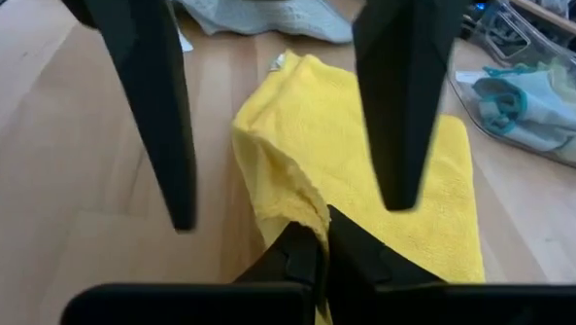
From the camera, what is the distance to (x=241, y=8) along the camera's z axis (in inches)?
12.06

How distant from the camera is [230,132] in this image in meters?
0.218

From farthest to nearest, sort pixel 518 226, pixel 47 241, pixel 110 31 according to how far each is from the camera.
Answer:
pixel 518 226 > pixel 47 241 > pixel 110 31

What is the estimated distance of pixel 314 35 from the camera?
340mm

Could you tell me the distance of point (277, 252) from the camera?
0.231 feet

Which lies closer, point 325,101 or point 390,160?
point 390,160

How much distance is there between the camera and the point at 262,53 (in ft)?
0.995

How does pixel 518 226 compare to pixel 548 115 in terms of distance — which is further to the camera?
pixel 548 115

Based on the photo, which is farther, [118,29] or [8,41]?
[8,41]

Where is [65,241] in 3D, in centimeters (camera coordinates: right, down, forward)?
(-9.9, 3.5, 13.8)

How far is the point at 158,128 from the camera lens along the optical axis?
0.070 metres

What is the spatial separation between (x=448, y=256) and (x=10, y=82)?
0.952 feet

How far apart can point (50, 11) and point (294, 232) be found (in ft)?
0.865

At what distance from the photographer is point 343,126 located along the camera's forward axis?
0.255 m

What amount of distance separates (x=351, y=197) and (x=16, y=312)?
178 mm

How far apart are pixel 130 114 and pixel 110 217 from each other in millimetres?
73

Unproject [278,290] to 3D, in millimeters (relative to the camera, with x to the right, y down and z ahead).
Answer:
(-1, 14, 35)

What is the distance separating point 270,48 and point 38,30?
186 millimetres

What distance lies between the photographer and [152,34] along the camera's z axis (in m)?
0.069

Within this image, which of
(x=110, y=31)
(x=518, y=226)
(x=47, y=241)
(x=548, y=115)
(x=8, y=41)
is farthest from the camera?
(x=548, y=115)

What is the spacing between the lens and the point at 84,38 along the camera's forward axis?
0.732 ft

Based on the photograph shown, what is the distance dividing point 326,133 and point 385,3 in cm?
15.6

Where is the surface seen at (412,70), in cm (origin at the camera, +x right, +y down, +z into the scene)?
(3.1, -2.3, 7.8)
